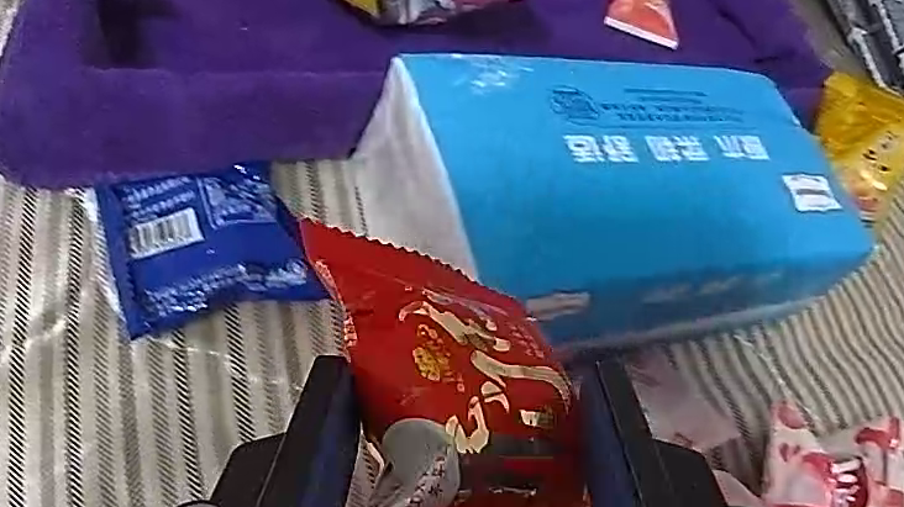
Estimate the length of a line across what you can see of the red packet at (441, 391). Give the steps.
True size ≈ 3.2 cm
Endpoints: (361, 403), (565, 374)
Size in pixels = sqrt((565 - 361)^2 + (403 - 374)^2) = 206 px
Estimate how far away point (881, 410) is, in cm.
26.6
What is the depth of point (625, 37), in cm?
35.9
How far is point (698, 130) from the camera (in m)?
0.235
